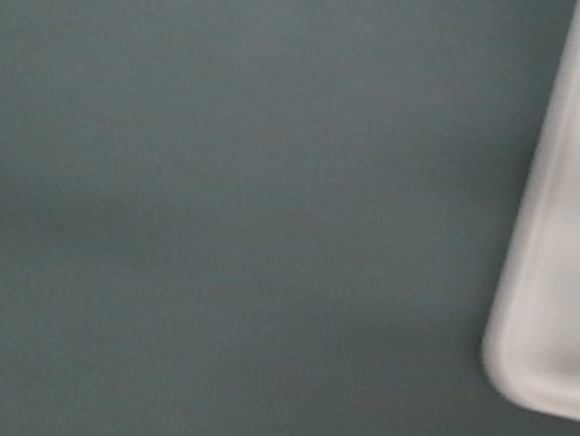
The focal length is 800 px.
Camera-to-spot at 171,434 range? 0.468 m.
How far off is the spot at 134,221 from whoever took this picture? 0.432 m.
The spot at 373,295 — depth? 0.413 m.
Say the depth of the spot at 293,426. 0.448 m.
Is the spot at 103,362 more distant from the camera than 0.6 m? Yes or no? No.
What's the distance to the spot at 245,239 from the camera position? 0.420 m.
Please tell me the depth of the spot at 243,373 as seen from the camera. 0.444 m.
